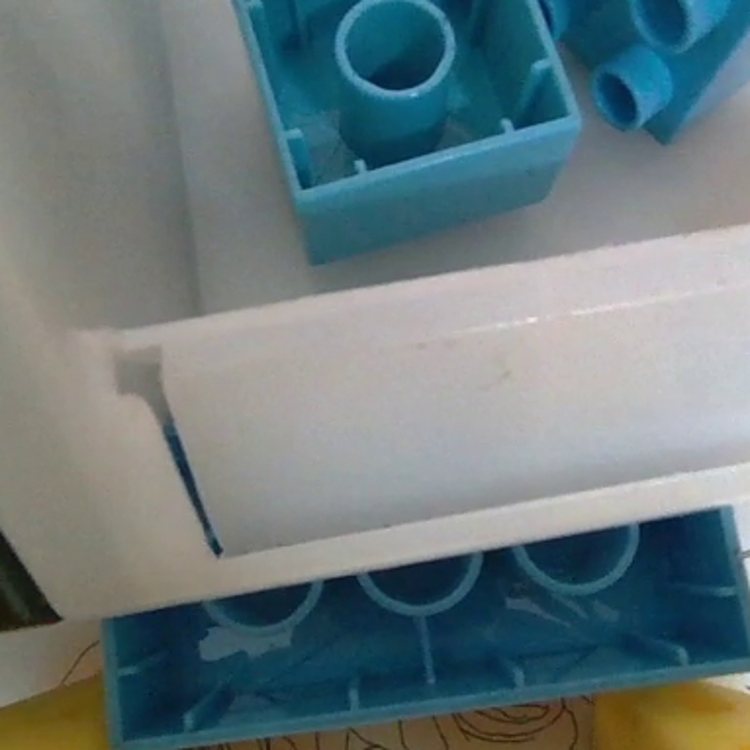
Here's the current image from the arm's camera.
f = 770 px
<question>Should the end effector go left or right so it's aligned with the white bin at pixel [517, 402]?</question>
<answer>Right.</answer>
<question>Homework: in the wrist camera image, how far above or below the gripper axis is the white bin at pixel [517, 402]?</question>
<answer>0.046 metres up.</answer>
